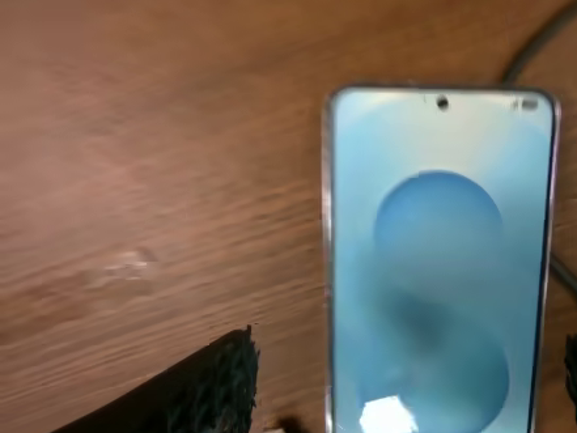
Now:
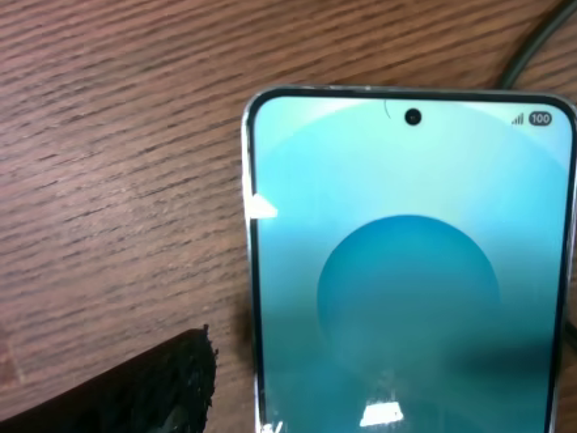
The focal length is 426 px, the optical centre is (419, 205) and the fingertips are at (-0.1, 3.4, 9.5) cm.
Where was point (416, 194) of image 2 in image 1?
[444, 156]
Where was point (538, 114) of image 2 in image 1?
[528, 101]
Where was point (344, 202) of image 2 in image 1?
[395, 160]
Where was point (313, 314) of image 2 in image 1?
[370, 243]
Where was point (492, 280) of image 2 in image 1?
[498, 219]
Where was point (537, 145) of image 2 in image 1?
[527, 123]
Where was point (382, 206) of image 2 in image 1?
[421, 163]
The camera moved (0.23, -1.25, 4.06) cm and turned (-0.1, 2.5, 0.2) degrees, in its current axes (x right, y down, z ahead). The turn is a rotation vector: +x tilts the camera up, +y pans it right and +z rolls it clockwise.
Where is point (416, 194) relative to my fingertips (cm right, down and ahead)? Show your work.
Same point in image 1: (444, 156)
Lens distortion: small
Corrected for the turn = (444, 156) rotated by (0.1, -2.5, -0.2) degrees = (425, 155)
Parallax in y = 155 - 194 = -39 px
Pixels from centre = 155 - 205 = -50 px
Depth = (focal length * move down - pixels from centre * move ahead) / parallax = (426 * (-1.25) - (-50) * 4.06) / (-39) = (-532.5 - (-203)) / (-39) = -329.5 / (-39) = 8.4 cm
Right of the camera = (x - centre x) * depth / focal length = (416 - 419) * 8.4 / 426 = -0.1 cm
Down from the camera = (y - centre y) * depth / focal length = (194 - 205) * 8.4 / 426 = -0.2 cm
Offset = (right, down, depth) - fingertips = (-0.1, -0.2, 8.4) - (-0.1, 3.4, 9.5) = (0.0, -3.6, -1.1) cm
Is that point where the fingertips would close? no
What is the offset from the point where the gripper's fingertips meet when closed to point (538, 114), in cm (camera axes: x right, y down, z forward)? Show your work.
Same point in image 1: (528, 101)
Lens distortion: small
Corrected for the turn = (528, 101) rotated by (0.1, -2.5, -0.2) degrees = (508, 101)
Parallax in x = 508 - 538 = -30 px
Pixels from centre = 508 - 419 = 89 px
Depth = (focal length * move right - pixels from centre * move ahead) / parallax = (426 * 0.23 - 89 * 4.06) / (-30) = (97.98 - 361.34) / (-30) = -263.36 / (-30) = 8.8 cm
Right of the camera = (x - centre x) * depth / focal length = (538 - 419) * 8.8 / 426 = 2.5 cm
Down from the camera = (y - centre y) * depth / focal length = (114 - 205) * 8.8 / 426 = -1.9 cm
Offset = (right, down, depth) - fingertips = (2.5, -1.9, 8.8) - (-0.1, 3.4, 9.5) = (2.6, -5.3, -0.7) cm
Is that point where the fingertips would close? no
